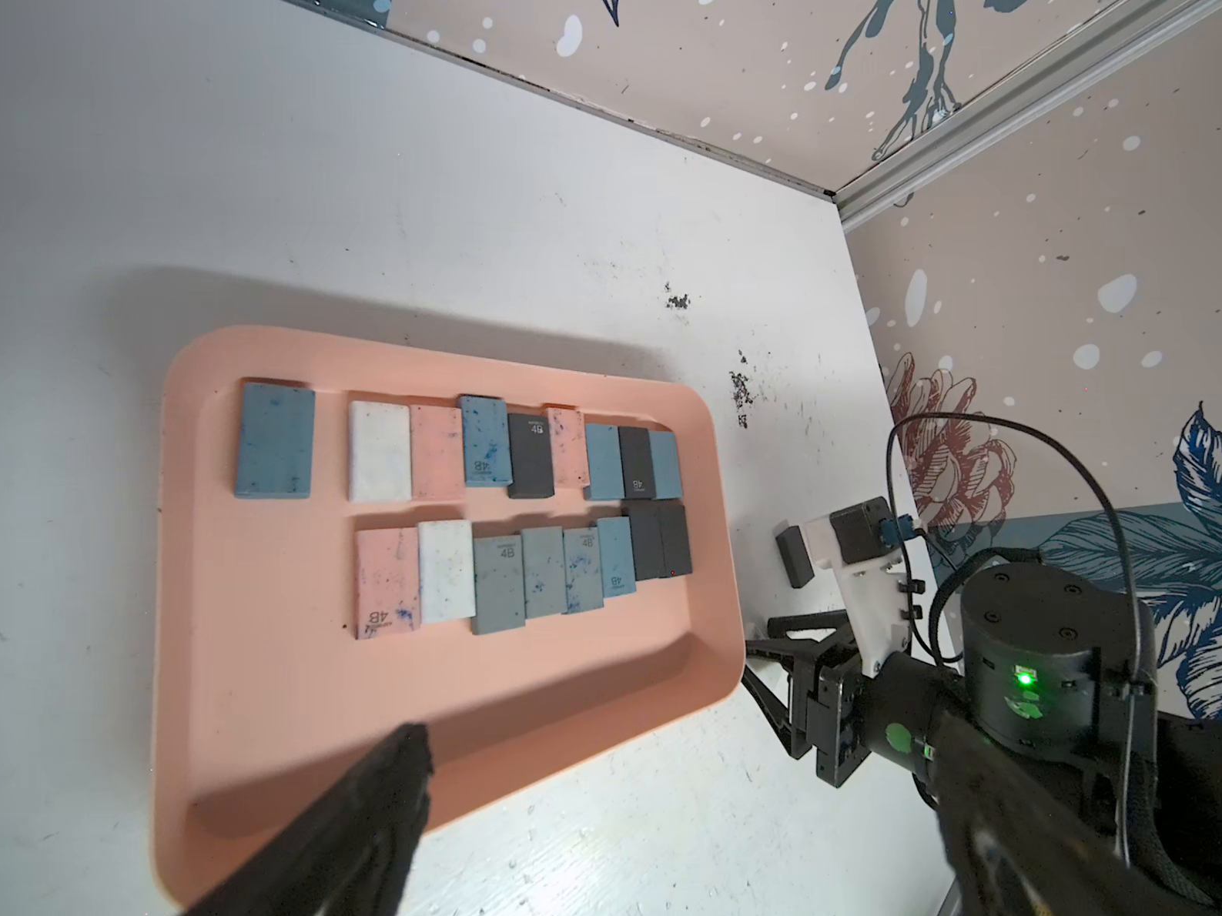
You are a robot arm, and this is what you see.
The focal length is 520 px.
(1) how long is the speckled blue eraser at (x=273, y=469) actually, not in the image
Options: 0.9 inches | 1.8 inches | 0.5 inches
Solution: 1.8 inches
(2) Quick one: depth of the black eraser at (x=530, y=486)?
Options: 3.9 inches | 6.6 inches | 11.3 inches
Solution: 11.3 inches
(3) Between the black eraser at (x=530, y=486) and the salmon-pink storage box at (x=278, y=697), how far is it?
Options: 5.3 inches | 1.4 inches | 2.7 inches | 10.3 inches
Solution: 5.3 inches
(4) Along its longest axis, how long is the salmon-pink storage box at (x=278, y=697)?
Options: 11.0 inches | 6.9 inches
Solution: 11.0 inches
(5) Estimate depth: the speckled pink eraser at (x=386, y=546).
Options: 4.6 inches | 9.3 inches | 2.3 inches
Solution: 9.3 inches
